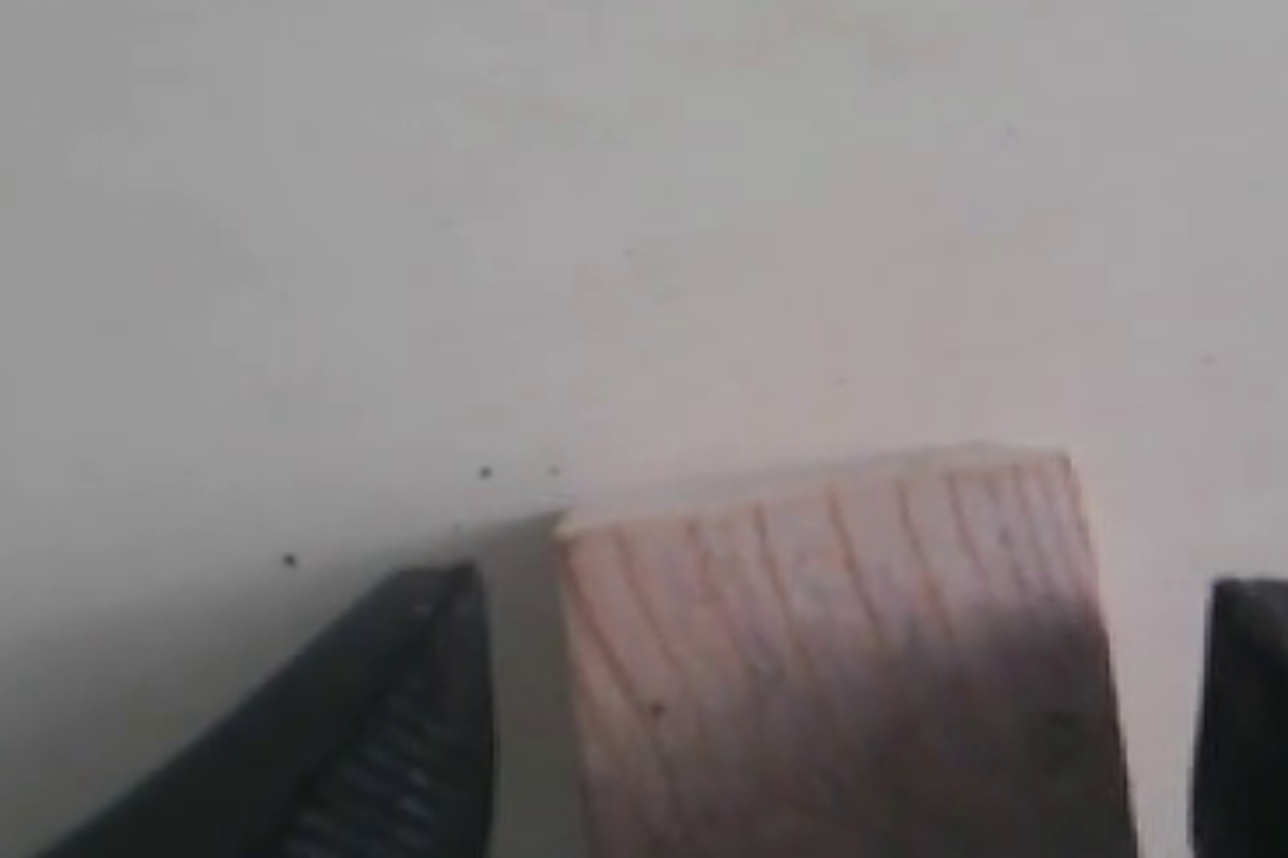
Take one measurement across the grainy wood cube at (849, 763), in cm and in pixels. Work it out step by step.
Physical size ≈ 3.3 cm
Edges: (591, 801), (1117, 725)
Size in the image = √((1117 − 591)² + (801 − 725)²) = 531 px
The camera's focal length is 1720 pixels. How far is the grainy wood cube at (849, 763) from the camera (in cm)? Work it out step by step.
Distance from the camera = focal length × physical size ÷ size in the image = 1720 × 3.3 ÷ 531 = 10.7 cm
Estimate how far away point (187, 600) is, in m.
0.16
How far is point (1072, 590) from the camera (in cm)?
11.1
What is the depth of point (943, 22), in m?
0.17
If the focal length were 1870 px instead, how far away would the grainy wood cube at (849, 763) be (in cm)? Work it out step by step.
Distance from the camera = focal length × physical size ÷ size in the image = 1870 × 3.3 ÷ 531 = 11.6 cm
